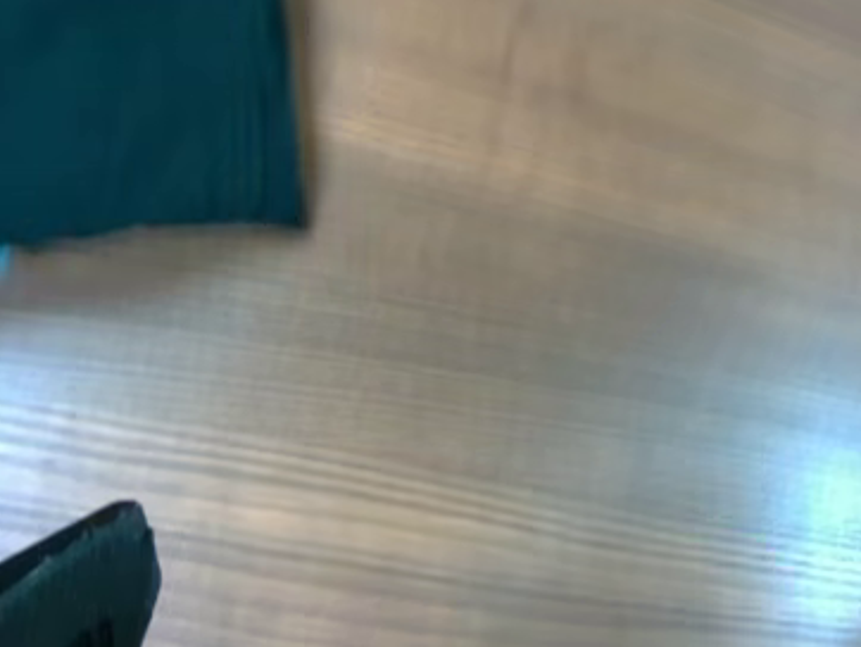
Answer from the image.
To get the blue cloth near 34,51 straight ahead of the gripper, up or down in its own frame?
up
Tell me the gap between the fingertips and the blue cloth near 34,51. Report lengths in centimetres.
20.3
